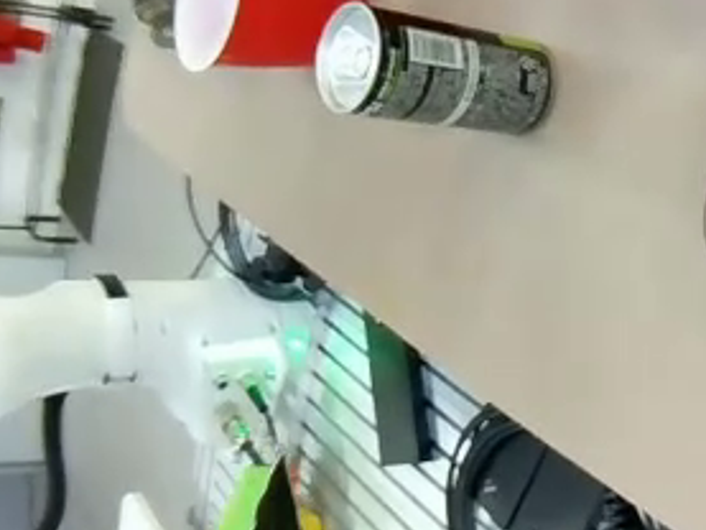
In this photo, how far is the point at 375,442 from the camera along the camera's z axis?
848 millimetres

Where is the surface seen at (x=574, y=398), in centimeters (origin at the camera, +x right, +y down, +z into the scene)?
(11.0, 6.8, 45.3)

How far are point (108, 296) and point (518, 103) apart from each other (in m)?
0.57

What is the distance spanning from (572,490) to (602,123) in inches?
12.00

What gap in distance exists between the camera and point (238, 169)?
78.3 centimetres

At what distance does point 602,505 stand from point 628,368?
22.5 centimetres

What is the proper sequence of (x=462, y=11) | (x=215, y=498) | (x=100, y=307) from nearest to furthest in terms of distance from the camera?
1. (x=462, y=11)
2. (x=100, y=307)
3. (x=215, y=498)

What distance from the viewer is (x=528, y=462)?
670 mm

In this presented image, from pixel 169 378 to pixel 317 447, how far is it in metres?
0.17

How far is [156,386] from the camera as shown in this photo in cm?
94.6

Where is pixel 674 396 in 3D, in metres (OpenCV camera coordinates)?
(0.145, 0.061, 0.401)

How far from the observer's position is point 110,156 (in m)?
3.85

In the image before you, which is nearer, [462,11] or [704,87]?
[704,87]

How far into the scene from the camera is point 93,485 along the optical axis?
384.1cm

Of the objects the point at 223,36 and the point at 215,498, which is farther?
the point at 215,498

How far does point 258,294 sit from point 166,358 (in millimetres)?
119

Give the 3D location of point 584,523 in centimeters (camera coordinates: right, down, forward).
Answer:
(15.8, 18.4, 62.0)

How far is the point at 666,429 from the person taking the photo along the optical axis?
1.324ft

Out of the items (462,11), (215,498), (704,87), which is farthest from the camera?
(215,498)

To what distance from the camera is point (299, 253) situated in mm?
689

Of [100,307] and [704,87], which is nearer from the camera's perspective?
[704,87]

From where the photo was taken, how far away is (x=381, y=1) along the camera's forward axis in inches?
23.89

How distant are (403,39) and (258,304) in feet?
1.96
